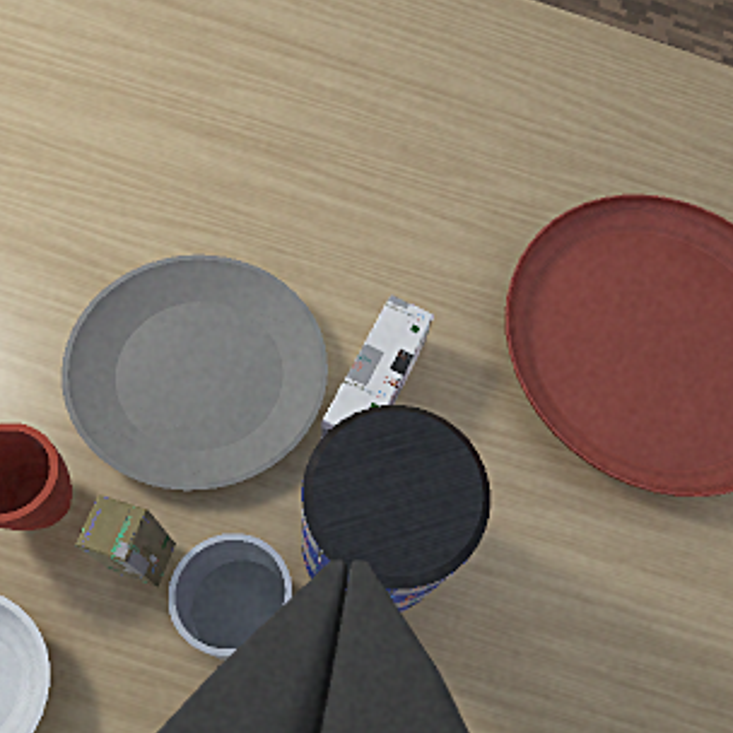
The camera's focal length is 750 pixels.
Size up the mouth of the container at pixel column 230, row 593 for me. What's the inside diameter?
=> 5cm
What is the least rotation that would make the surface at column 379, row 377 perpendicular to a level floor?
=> 90°
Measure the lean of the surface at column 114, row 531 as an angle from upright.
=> 90°
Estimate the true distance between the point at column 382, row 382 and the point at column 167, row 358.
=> 12cm
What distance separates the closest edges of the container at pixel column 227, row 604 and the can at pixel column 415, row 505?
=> 1cm
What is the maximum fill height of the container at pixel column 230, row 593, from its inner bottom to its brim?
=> 5cm
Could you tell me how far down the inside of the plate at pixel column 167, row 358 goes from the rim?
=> 1cm
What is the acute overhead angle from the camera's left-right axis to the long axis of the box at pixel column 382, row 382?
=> 64°
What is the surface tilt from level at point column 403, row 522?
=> 0°
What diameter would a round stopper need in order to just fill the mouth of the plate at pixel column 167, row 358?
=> 13cm
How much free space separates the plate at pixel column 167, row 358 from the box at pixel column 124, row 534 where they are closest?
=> 2cm
